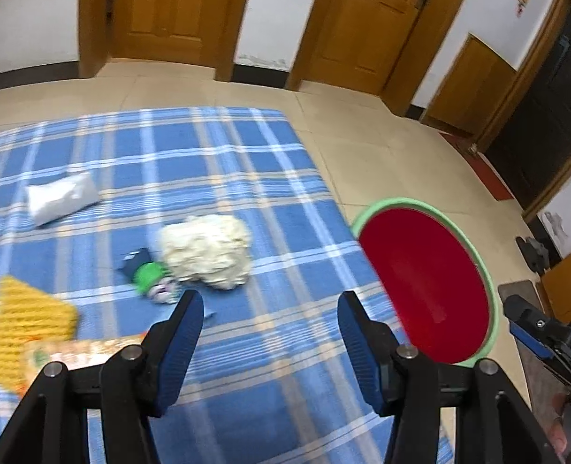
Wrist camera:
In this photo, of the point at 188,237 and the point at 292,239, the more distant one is the point at 292,239.
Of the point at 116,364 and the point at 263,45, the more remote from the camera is the point at 263,45.
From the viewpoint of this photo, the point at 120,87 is 1.289 m away.
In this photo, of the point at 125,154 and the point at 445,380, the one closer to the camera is the point at 445,380.
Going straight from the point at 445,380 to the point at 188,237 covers 0.168 m.
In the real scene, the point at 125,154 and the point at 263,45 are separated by 1.529 m, point to point.
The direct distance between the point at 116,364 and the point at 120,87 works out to 1.729 m.
